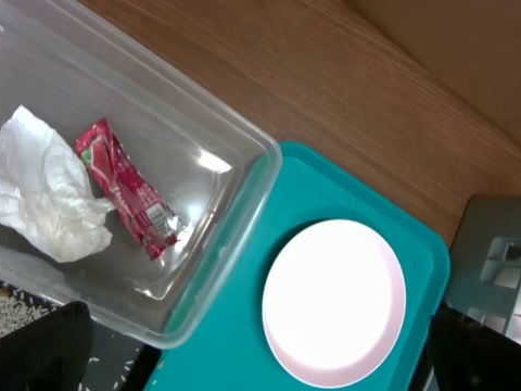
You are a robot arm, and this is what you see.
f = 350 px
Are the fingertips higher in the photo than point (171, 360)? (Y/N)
Y
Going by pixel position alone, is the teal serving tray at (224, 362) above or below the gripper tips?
below
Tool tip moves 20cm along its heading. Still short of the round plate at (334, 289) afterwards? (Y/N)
Y
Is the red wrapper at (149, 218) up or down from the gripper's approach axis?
down
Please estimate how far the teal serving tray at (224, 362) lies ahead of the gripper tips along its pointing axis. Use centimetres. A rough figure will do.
18cm
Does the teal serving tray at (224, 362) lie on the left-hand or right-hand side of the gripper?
left
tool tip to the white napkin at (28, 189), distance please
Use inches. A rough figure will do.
11in
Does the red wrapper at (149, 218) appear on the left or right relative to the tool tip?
left
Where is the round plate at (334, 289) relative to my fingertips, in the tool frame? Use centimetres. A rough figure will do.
right 8cm, down 21cm, forward 26cm
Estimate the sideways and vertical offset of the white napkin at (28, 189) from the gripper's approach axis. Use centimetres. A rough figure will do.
left 19cm, down 5cm
